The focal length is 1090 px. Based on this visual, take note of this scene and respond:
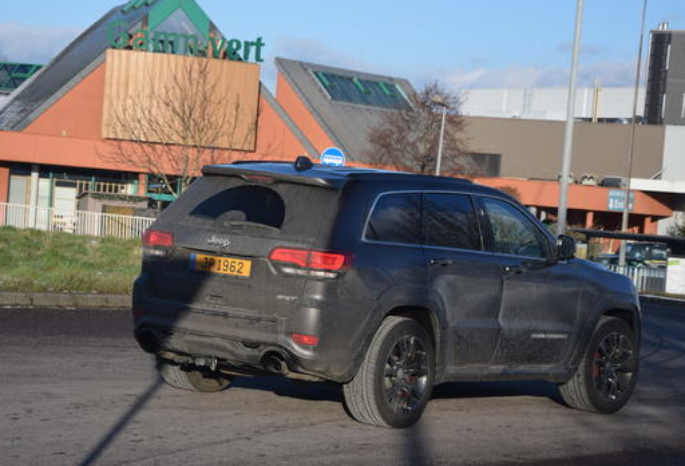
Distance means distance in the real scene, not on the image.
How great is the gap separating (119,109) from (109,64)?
1.94 m

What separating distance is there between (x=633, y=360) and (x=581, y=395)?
694 mm

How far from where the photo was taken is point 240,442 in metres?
7.00

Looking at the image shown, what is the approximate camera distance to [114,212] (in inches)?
1442

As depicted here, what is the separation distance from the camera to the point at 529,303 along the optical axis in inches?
346

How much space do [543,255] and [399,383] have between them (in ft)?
6.48

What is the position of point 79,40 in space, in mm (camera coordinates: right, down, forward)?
(-13737, -10033, 57287)

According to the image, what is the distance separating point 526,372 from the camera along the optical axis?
8821 mm

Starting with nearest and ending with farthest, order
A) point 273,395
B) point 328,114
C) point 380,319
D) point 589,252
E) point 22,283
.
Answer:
point 380,319 < point 273,395 < point 22,283 < point 589,252 < point 328,114

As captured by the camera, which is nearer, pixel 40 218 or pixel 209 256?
pixel 209 256

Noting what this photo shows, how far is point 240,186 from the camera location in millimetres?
7914

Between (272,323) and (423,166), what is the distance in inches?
1950

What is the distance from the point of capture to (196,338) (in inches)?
300

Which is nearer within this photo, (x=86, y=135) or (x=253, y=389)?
(x=253, y=389)

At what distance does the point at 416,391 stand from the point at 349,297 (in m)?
1.01

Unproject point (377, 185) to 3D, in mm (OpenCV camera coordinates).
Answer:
(255, -342, 7886)

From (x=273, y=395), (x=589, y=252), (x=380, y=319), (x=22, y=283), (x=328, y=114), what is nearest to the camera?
(x=380, y=319)

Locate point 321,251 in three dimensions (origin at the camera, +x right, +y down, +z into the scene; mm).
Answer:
(-138, 120, 7282)

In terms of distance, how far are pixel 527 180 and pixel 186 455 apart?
56783mm

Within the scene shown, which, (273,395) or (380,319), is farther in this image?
(273,395)

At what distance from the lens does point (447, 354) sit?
8.12 m

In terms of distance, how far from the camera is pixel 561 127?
68.4m

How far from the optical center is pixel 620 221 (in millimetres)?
63734
